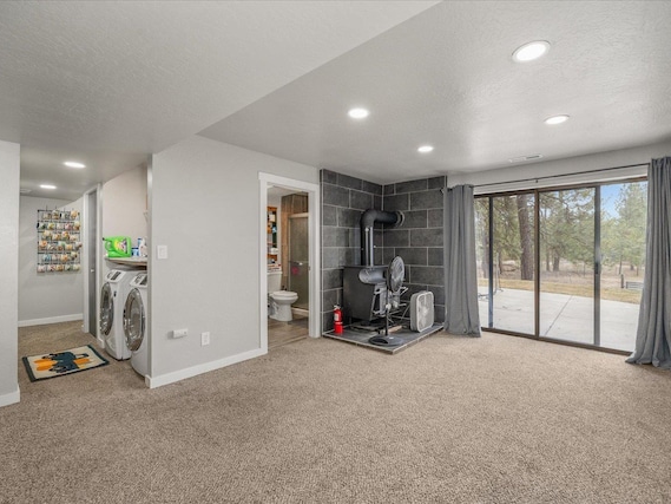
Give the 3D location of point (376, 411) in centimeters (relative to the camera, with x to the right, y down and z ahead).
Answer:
(30, 116, 240)

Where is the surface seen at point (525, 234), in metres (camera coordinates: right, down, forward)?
(2.50, -0.23, 4.23)

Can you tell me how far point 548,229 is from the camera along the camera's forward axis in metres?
4.04

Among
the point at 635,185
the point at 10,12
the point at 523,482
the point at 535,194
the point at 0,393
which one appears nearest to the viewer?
the point at 10,12

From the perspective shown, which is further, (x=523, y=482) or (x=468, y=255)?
(x=468, y=255)

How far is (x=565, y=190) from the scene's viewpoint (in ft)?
12.9

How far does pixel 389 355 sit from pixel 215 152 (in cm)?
279

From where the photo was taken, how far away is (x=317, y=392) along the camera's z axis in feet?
8.96

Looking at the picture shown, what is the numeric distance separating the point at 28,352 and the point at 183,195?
2803 millimetres

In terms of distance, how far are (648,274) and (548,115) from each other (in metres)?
2.04

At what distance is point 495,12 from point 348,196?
347 cm

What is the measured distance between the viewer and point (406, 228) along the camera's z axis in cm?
518

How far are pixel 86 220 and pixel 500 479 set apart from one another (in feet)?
19.1

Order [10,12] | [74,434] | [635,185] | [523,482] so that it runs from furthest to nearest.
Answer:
[635,185], [74,434], [523,482], [10,12]

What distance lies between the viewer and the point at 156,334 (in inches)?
116

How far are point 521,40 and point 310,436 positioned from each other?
2.51 metres

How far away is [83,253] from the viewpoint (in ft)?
18.7

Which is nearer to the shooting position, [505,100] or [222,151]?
[505,100]

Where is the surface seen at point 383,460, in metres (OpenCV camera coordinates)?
(0.27, 1.17, 1.84)

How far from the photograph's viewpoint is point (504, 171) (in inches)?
168

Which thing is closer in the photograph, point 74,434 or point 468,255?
point 74,434

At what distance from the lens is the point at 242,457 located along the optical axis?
1.91m

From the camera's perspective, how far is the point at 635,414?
2.24 m
